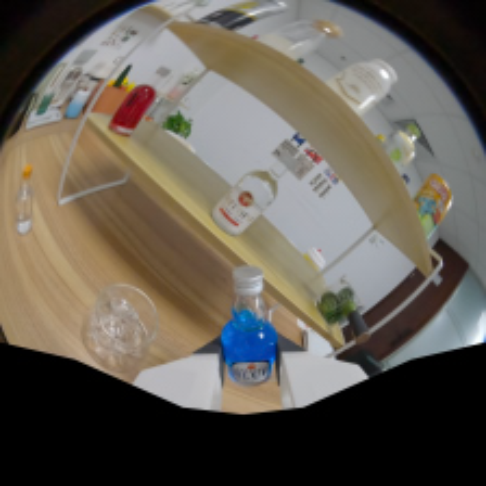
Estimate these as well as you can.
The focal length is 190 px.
> how wide would u say the bottle at (x=254, y=194) is
A. 0.074 m B. 0.035 m
B
> Give me the longest visible dimension of the bottle at (x=254, y=194).
A. 0.084 m B. 0.056 m
A
> Which is the closer of the two, the green plant at (x=176, y=124) or the bottle at (x=254, y=194)?
A. the green plant B. the bottle
B
